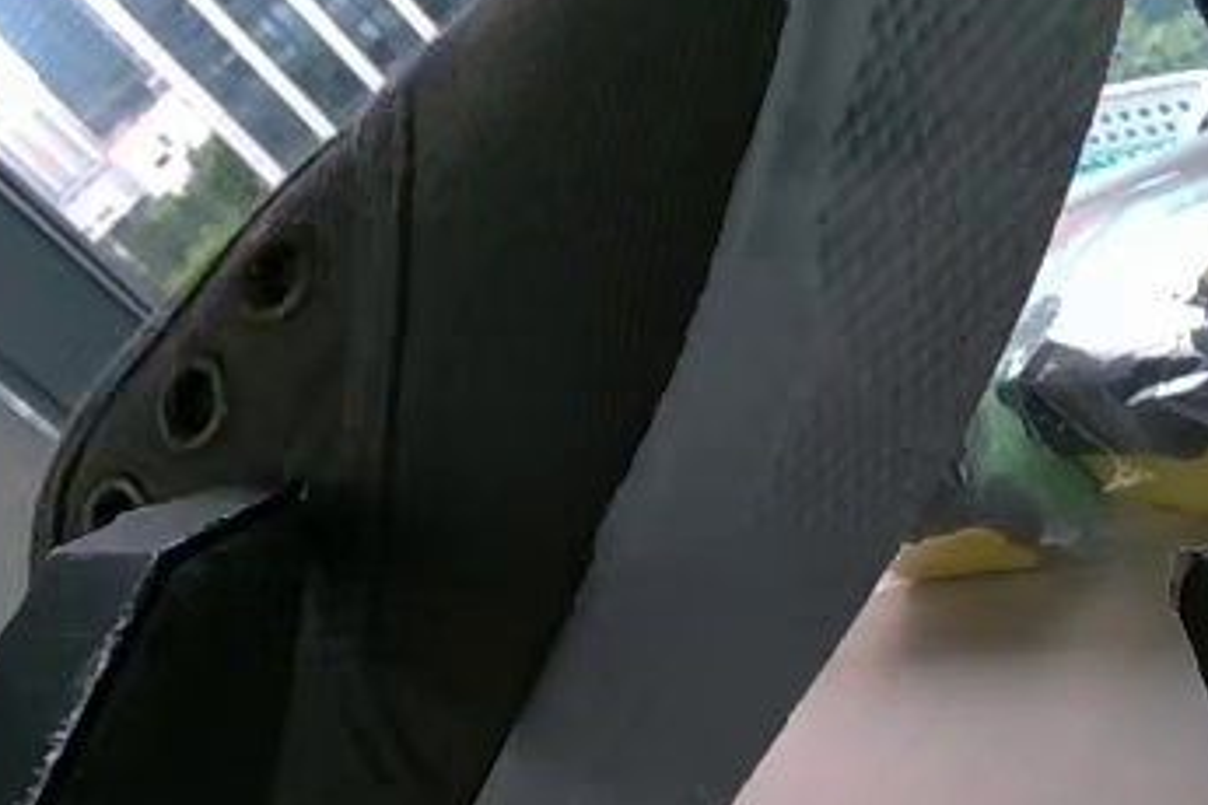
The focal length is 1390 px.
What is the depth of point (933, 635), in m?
0.501
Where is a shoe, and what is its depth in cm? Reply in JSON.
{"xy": [789, 215], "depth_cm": 9.0}
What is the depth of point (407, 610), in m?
0.105
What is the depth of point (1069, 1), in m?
0.086
